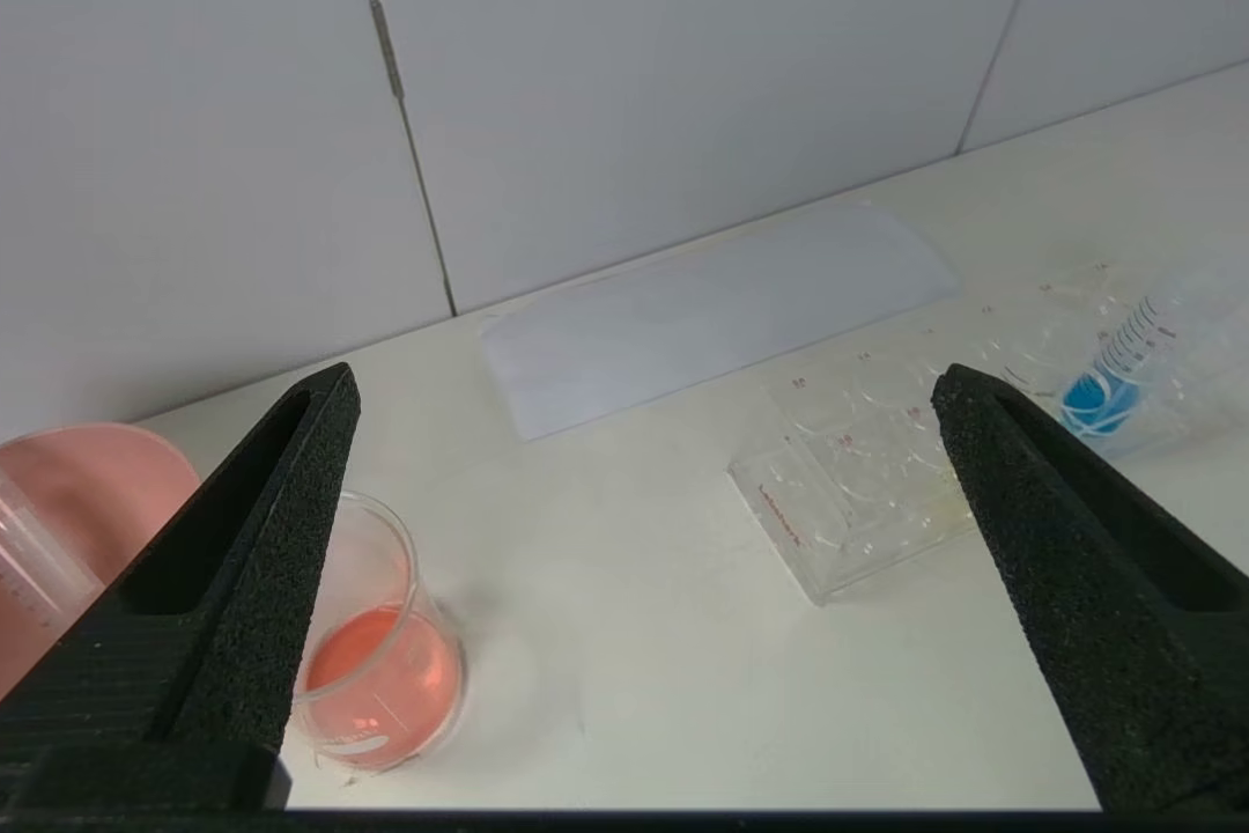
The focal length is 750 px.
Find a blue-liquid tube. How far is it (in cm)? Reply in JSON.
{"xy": [1197, 296], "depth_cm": 30.9}
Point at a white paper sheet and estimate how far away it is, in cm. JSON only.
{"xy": [682, 319], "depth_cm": 47.0}
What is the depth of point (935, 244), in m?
0.506
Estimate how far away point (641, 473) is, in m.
0.409
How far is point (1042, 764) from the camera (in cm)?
31.5
